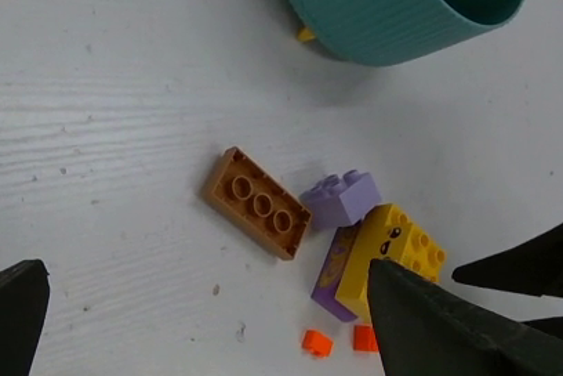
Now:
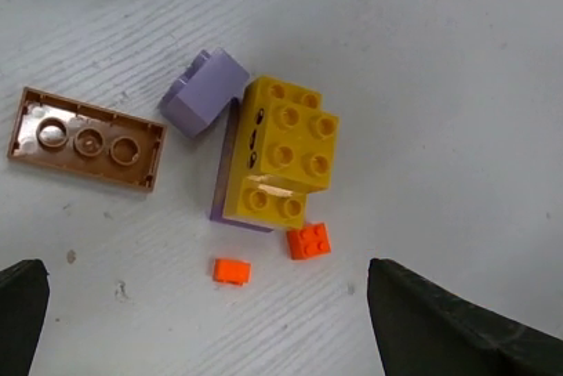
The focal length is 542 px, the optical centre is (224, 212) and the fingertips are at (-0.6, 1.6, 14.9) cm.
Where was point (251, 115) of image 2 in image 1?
[381, 229]
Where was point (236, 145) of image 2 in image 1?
[355, 248]
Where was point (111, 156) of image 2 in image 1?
[272, 222]
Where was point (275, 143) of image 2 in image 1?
[411, 256]
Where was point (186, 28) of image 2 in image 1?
[329, 147]
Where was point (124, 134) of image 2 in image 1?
[284, 209]
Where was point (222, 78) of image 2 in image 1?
[368, 194]
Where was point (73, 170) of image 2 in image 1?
[247, 222]
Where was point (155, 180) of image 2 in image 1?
[296, 251]
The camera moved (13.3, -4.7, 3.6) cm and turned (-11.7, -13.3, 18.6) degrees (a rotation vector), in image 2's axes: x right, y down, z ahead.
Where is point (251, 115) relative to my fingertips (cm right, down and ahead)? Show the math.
Match in image 1: (381, 229)
Lens distortion: small
With the camera's turn undone = (381, 229) rotated by (11.7, 13.3, -18.6) degrees = (512, 34)
Shift in x = 512 - 251 = 261 px
Pixels from centre = 512 - 224 = 288 px
Depth = (focal length * move right - pixels from centre * move ahead) / shift = (542 * 13.3 - 288 * 3.6) / 261 = (7208.6 - 1036.8) / 261 = 6171.8 / 261 = 23.6 cm
Right of the camera = (x - centre x) * depth / focal length = (251 - 224) * 23.6 / 542 = 1.2 cm
Down from the camera = (y - centre y) * depth / focal length = (115 - 212) * 23.6 / 542 = -4.2 cm
Offset = (right, down, depth) - fingertips = (1.2, -4.2, 23.6) - (-0.6, 1.6, 14.9) = (1.8, -5.8, 8.7) cm
If I closed now, would that point be between the fingertips? no
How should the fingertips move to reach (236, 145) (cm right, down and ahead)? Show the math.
Match in image 1: (355, 248)
Lens distortion: small
With the camera's turn undone = (355, 248) rotated by (11.7, 13.3, -18.6) degrees = (487, 66)
Shift in x = 487 - 236 = 251 px
Pixels from centre = 487 - 224 = 263 px
Depth = (focal length * move right - pixels from centre * move ahead) / shift = (542 * 13.3 - 263 * 3.6) / 251 = (7208.6 - 946.8) / 251 = 6261.8 / 251 = 24.9 cm
Right of the camera = (x - centre x) * depth / focal length = (236 - 224) * 24.9 / 542 = 0.6 cm
Down from the camera = (y - centre y) * depth / focal length = (145 - 212) * 24.9 / 542 = -3.1 cm
Offset = (right, down, depth) - fingertips = (0.6, -3.1, 24.9) - (-0.6, 1.6, 14.9) = (1.2, -4.7, 10.0) cm
If I closed now, would that point be between the fingertips? no
